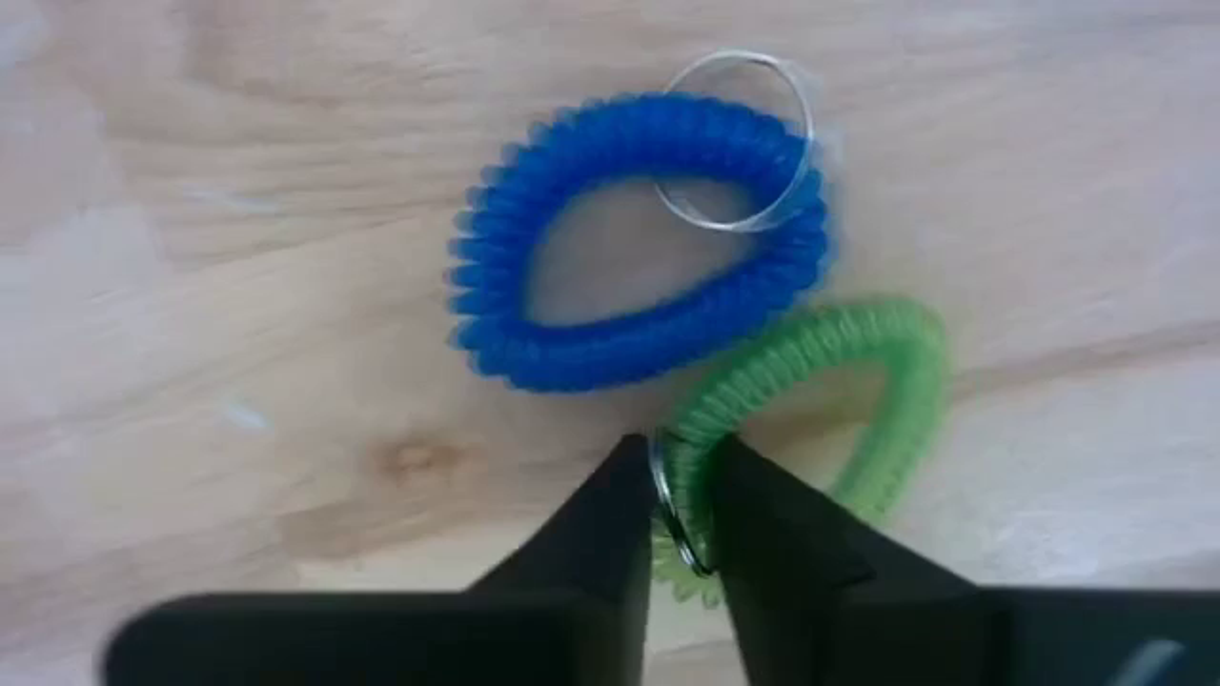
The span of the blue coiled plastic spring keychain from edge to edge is 5.3 centimetres.
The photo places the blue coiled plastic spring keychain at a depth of 8.1 centimetres.
